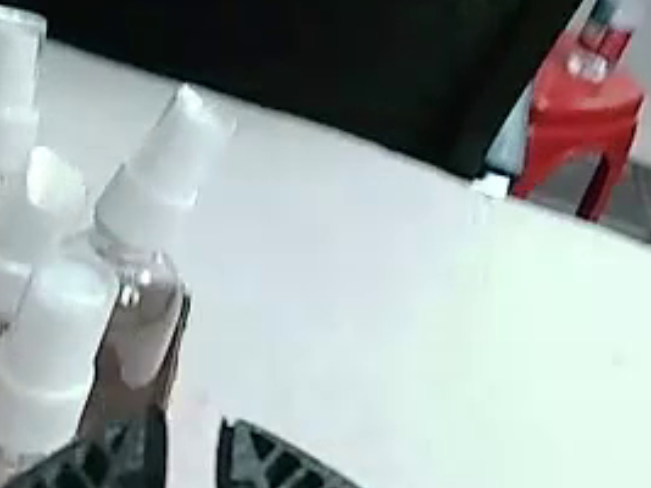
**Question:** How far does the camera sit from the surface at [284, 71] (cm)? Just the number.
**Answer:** 82.6

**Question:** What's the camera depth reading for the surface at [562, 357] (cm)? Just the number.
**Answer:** 51.4

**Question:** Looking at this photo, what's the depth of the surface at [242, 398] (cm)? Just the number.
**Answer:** 42.9

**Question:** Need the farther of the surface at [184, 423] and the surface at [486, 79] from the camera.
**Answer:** surface at [486, 79]

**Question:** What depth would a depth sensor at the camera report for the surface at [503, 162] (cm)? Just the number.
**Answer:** 89.3

